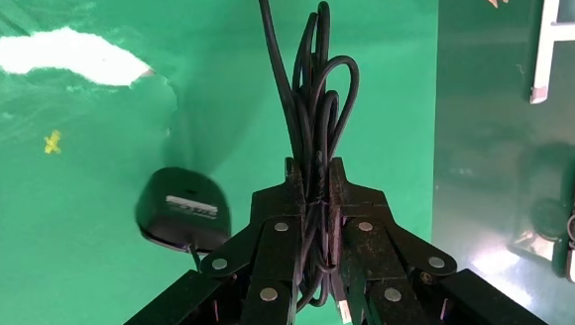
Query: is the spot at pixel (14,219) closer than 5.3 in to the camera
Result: Nope
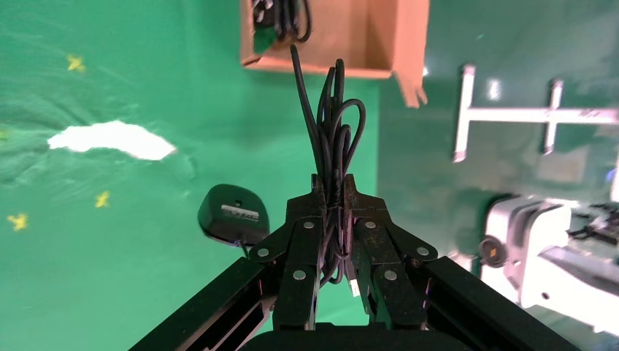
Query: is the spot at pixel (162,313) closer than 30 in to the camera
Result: Yep
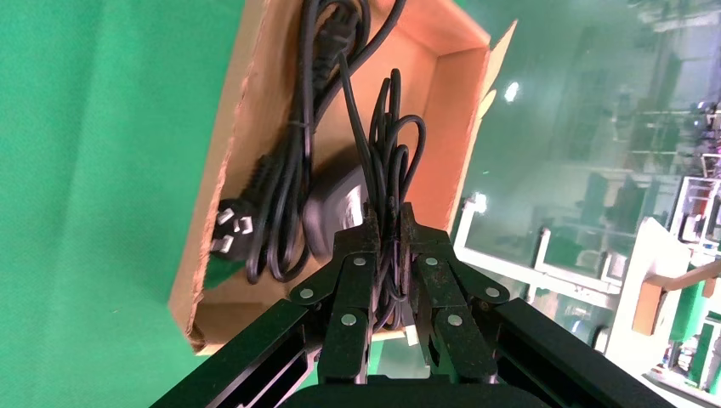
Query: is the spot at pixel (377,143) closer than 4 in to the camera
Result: Nope
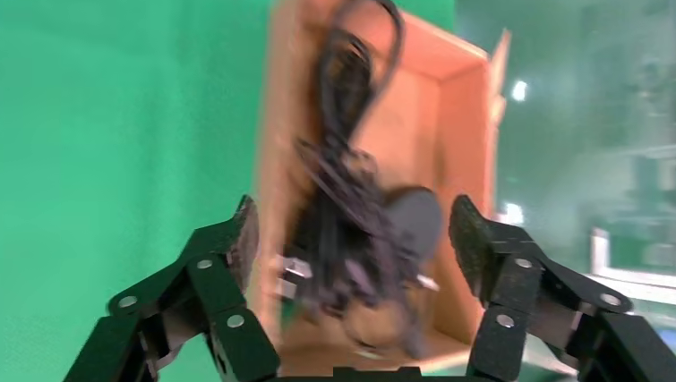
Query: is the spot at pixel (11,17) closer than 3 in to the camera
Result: Nope
